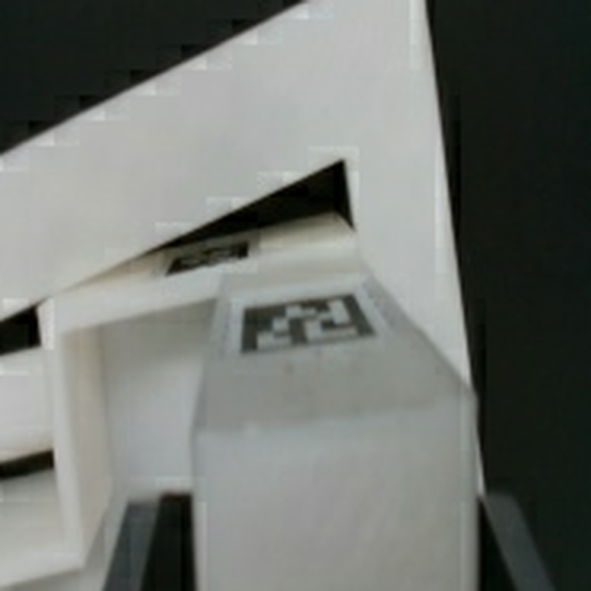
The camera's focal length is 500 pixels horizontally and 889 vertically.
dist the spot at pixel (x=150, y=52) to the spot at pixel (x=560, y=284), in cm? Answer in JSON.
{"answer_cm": 11.5}

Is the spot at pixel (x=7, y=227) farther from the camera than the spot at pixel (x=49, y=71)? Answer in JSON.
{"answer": false}

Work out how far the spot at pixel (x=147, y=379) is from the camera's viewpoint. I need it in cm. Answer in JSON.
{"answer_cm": 14.1}

